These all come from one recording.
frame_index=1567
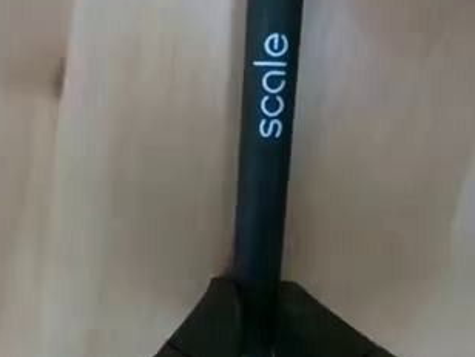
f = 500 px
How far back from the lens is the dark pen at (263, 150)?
82 mm
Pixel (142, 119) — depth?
78 mm
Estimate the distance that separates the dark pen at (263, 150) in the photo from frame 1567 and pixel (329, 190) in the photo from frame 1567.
16 mm
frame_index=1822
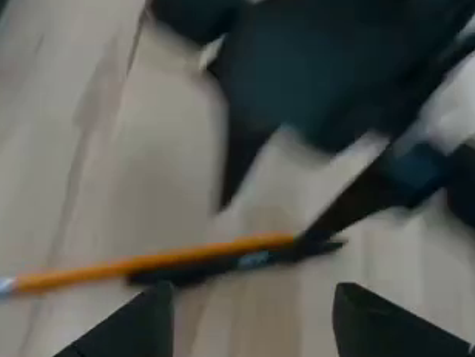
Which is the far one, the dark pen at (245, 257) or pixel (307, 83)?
the dark pen at (245, 257)
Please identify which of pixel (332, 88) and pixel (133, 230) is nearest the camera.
pixel (332, 88)
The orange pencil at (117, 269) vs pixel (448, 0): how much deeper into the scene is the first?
85 mm
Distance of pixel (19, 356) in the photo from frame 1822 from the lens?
212 mm
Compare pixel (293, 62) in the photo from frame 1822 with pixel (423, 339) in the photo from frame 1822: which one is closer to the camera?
pixel (423, 339) in the photo from frame 1822
